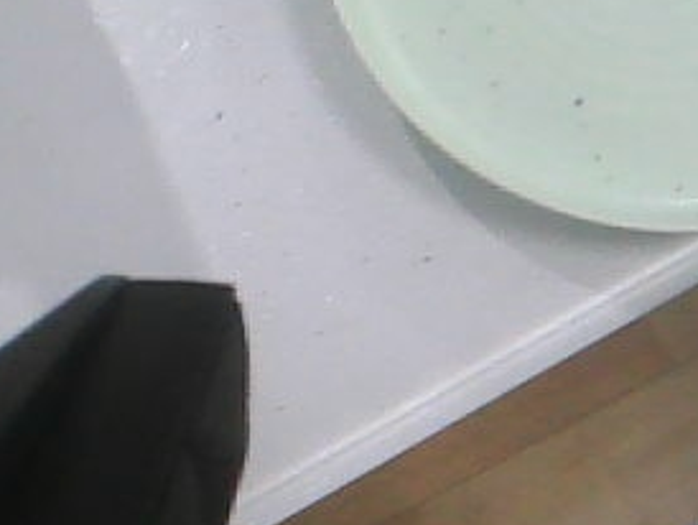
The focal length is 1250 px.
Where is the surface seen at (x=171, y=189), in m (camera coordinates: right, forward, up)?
(-0.046, 0.338, 0.020)

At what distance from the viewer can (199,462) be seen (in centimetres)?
10.1

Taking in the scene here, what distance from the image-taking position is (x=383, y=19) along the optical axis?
336 millimetres

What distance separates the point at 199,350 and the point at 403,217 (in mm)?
227

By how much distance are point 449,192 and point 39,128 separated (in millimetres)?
111

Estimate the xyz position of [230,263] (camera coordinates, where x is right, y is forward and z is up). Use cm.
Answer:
(-3.0, 33.3, 0.0)

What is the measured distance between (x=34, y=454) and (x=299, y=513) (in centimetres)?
23.9

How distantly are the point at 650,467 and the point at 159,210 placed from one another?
823 millimetres

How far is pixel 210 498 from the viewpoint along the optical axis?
107mm

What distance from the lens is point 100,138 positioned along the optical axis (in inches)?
13.51

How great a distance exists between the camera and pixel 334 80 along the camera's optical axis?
1.115 feet

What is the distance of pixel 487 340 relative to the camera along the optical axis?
1.059 ft

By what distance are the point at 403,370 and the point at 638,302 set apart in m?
0.063

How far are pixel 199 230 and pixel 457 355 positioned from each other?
7.5 centimetres

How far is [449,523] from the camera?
1081 millimetres

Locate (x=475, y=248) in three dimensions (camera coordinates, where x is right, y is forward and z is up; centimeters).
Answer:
(3.3, 32.7, 0.3)

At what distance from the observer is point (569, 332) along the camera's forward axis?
32.2 cm

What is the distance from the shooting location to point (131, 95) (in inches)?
13.58
